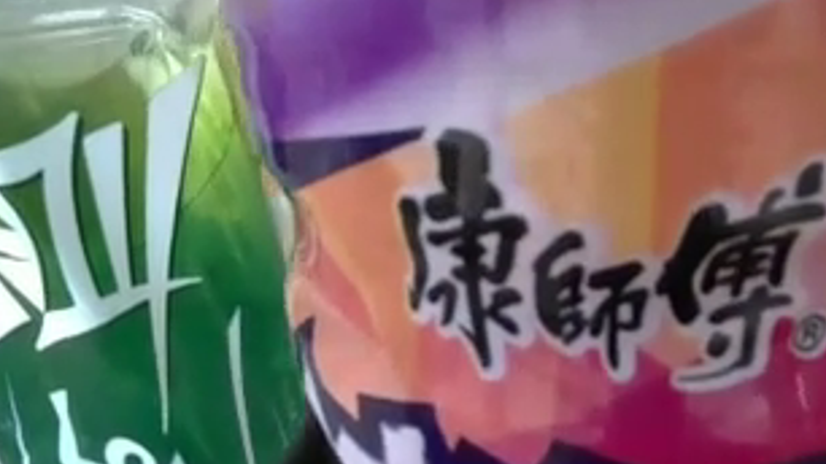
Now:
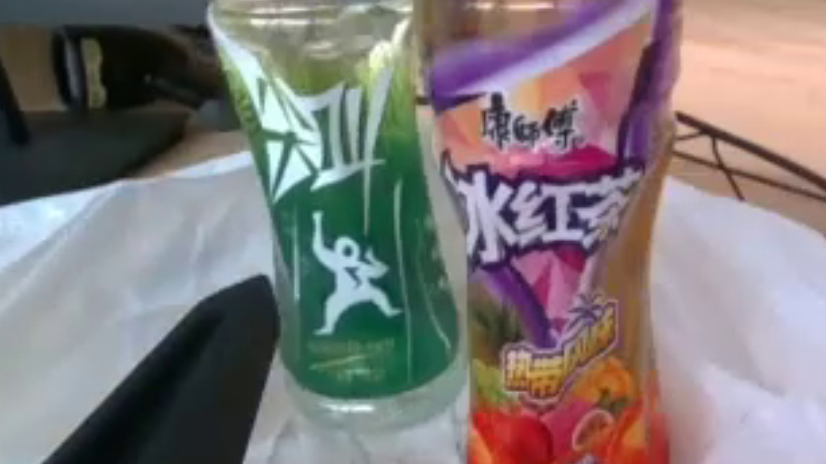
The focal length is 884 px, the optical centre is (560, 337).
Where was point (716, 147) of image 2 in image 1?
hidden
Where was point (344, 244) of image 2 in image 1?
[122, 450]
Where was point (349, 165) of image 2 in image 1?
[113, 296]
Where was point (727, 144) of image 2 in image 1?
hidden
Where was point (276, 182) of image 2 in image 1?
out of view
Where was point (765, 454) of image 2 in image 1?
out of view
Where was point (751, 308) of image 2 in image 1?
out of view
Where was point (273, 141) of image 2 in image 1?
out of view
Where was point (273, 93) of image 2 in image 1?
out of view
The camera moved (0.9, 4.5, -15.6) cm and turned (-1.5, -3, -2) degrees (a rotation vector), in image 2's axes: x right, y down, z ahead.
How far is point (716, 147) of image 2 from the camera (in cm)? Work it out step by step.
Match in image 1: hidden, so can't triangulate
Depth by eye ≈ 55.7 cm
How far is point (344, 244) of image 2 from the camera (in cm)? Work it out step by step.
Match in image 1: (122, 450)
Lens distortion: small
With the camera's turn undone = (122, 450) rotated by (1.5, 3, 2) degrees = (176, 410)
Parallax in x = 176 − 344 = -168 px
Pixels from centre = 176 − 560 = -384 px
Depth = (focal length × move right − pixels from centre × move ahead) ÷ parallax = (884 × 0.9 − (-384) × (-15.6)) ÷ (-168) = (795.6 − 5990.4) ÷ (-168) = -5194.8 ÷ (-168) = 30.9 cm
